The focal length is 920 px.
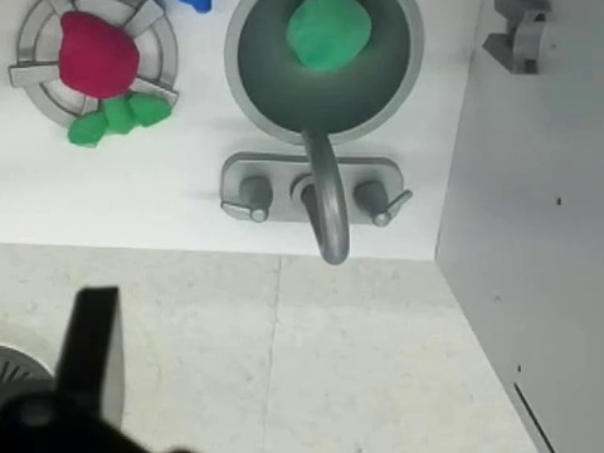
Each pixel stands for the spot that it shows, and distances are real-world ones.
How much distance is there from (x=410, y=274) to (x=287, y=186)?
529 millimetres

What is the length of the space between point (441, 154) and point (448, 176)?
2.2 centimetres

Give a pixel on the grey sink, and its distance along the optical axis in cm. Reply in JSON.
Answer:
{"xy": [242, 89], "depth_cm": 76.0}

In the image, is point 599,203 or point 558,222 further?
point 558,222

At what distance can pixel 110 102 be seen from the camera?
0.732m

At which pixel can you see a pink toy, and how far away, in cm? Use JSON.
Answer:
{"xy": [96, 55], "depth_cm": 68.7}

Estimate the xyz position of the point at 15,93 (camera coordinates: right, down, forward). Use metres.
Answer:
(-0.239, -0.111, 0.749)

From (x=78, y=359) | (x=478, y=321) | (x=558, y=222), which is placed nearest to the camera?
(x=78, y=359)

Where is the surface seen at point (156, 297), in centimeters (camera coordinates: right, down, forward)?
(-20.4, 10.0, 127.8)

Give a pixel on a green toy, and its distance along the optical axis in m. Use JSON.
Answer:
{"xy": [331, 29], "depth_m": 0.733}

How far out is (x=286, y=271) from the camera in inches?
50.25

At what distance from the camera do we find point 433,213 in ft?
2.702

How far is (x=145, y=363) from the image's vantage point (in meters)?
1.321

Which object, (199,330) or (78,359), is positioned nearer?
(78,359)

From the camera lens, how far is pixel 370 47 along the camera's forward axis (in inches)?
29.80

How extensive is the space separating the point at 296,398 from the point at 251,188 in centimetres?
64.8

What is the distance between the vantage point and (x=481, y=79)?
2.442 ft

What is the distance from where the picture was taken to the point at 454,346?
134.3 centimetres

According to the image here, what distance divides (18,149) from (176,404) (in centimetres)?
67.4

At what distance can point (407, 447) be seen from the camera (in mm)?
1415
